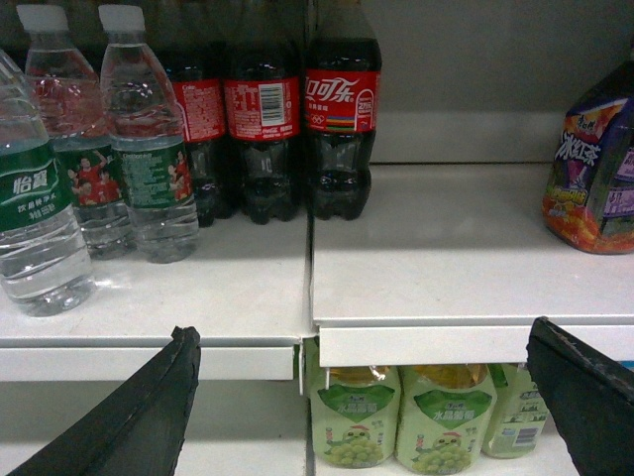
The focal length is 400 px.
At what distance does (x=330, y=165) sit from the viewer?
0.430 metres

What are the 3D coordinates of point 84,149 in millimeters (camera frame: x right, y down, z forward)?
(-209, -85, 345)

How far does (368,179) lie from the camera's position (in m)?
0.455

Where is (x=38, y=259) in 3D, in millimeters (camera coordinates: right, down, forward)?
(-219, 9, 303)

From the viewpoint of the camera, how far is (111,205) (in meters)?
0.378

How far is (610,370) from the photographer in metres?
0.080

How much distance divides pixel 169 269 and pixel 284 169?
0.160 meters

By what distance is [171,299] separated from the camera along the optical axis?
34.6cm

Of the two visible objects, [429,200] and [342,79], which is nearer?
[342,79]

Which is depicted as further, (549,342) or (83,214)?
(83,214)

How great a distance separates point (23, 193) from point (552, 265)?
0.444 m

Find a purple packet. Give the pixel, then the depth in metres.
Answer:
[593,169], 0.363 metres

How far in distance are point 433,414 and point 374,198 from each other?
0.859 feet

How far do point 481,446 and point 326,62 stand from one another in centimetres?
42.4

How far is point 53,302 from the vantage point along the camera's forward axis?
0.324m

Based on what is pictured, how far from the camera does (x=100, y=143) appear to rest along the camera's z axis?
35.0 centimetres

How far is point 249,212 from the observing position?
1.526ft

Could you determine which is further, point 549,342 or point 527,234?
point 527,234
